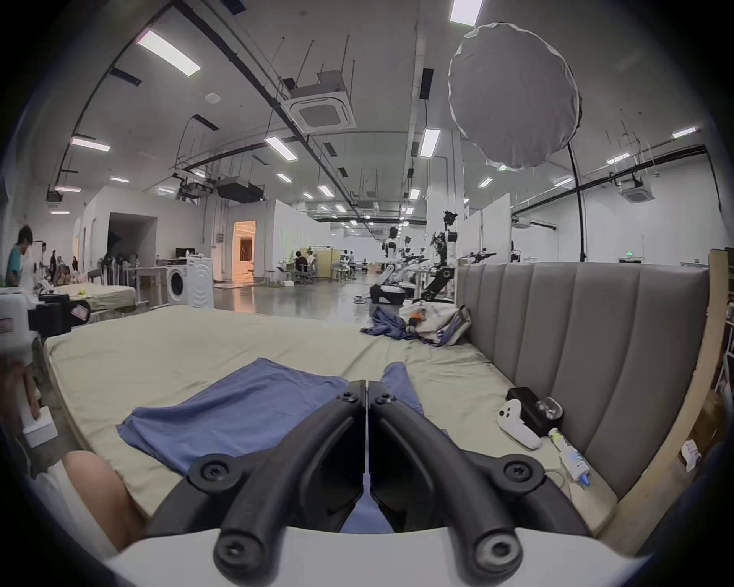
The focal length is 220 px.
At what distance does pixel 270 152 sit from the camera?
5805 millimetres

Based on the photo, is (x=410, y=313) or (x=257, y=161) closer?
(x=410, y=313)

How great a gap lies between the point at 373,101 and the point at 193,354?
6.246 metres

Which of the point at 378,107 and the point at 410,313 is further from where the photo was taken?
the point at 378,107

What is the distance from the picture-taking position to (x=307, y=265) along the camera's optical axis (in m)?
7.135

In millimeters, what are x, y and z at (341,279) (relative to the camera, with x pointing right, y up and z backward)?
(-856, 493, -7398)

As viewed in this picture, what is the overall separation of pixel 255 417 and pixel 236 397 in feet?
0.288

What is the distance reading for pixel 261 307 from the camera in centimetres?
368.4

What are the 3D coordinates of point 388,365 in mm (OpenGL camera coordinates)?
(62, -210, -615)

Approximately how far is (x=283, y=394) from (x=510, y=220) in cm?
281.9

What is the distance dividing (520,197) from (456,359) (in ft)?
29.960

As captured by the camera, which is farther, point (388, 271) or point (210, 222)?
point (210, 222)

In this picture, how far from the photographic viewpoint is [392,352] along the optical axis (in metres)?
0.777

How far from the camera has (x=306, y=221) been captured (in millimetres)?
7618

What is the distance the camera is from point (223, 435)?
0.287 meters

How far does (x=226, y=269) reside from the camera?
6735 millimetres

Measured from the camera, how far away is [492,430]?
343mm

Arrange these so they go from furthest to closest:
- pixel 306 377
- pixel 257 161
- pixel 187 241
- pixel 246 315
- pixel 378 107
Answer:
pixel 257 161 > pixel 187 241 > pixel 378 107 > pixel 246 315 > pixel 306 377

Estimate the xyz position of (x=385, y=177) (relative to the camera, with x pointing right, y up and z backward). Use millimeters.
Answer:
(710, 4375, -7387)

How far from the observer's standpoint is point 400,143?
19.464 feet

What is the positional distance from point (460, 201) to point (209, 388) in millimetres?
6702

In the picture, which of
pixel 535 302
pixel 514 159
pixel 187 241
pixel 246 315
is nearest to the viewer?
pixel 535 302

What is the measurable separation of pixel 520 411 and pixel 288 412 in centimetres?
48.4
